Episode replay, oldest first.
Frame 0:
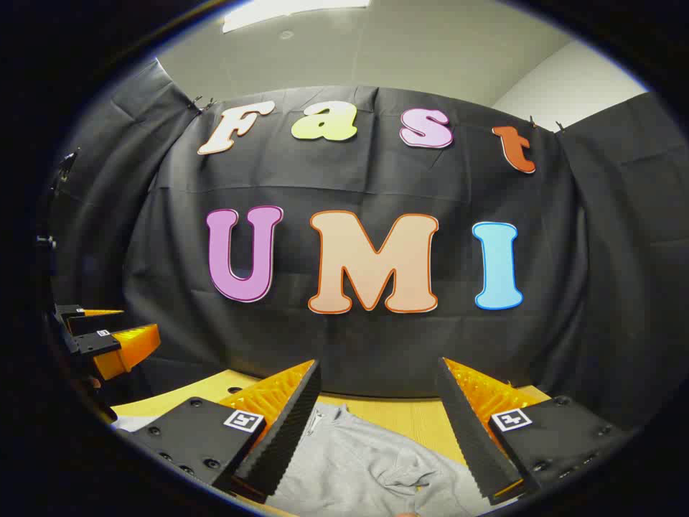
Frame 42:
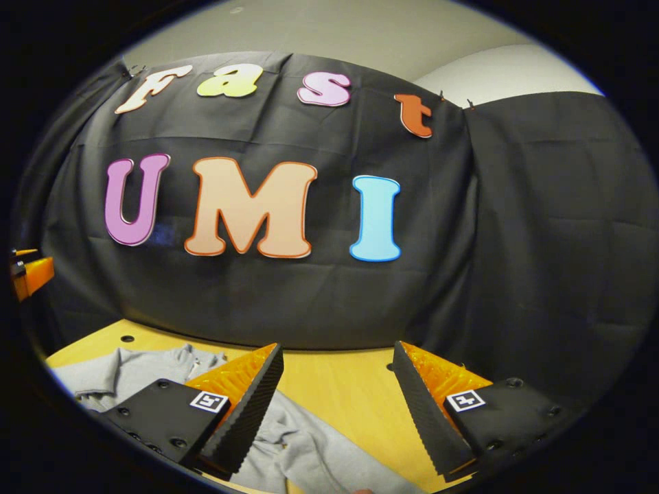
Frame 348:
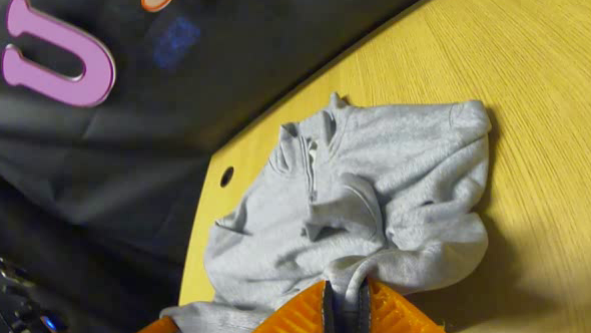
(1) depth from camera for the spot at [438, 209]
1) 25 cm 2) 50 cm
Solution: 1) 25 cm
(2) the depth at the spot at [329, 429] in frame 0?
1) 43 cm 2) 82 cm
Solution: 1) 43 cm
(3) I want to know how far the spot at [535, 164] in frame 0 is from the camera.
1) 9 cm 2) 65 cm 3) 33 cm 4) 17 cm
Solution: 2) 65 cm
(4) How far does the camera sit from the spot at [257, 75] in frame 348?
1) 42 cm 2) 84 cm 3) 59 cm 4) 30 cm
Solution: 3) 59 cm
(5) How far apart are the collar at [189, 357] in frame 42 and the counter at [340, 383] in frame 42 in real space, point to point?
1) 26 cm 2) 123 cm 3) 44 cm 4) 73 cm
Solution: 3) 44 cm
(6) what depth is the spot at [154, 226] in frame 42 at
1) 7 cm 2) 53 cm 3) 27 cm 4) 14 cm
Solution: 2) 53 cm
